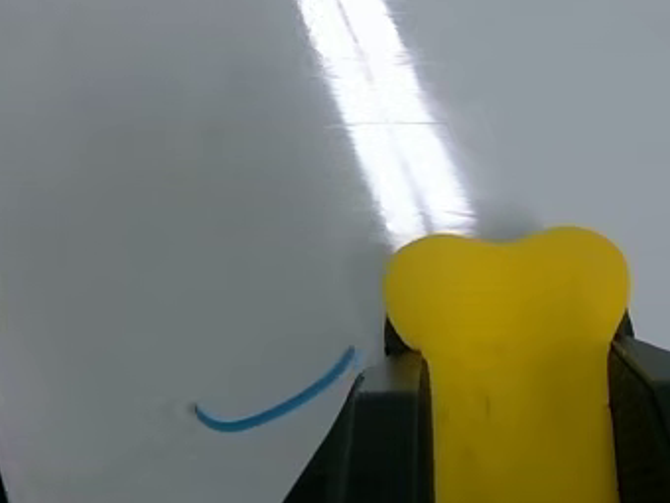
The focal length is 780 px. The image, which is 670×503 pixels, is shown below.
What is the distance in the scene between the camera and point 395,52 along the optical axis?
0.437 feet

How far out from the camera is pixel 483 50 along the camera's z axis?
0.133 meters

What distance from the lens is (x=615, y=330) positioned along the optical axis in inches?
3.69

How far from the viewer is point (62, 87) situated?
132 millimetres

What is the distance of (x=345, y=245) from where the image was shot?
126 millimetres

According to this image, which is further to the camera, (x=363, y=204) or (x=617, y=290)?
(x=363, y=204)

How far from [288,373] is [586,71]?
0.072m

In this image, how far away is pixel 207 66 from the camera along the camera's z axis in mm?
133

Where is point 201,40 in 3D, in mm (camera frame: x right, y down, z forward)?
(-21, -35, 134)

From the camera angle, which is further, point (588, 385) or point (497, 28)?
point (497, 28)

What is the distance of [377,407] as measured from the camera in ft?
0.260

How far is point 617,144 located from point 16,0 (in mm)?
101

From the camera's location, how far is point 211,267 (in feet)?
0.411

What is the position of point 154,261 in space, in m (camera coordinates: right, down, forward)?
(-0.027, 0.002, 0.125)

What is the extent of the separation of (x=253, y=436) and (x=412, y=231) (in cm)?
4.1

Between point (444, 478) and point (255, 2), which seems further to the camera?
point (255, 2)

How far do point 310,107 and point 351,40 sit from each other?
14mm

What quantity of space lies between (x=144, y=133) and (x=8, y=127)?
0.067ft

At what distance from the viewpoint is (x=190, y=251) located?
12.6cm

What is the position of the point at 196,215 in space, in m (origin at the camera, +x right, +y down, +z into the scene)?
(-0.021, -0.005, 0.127)
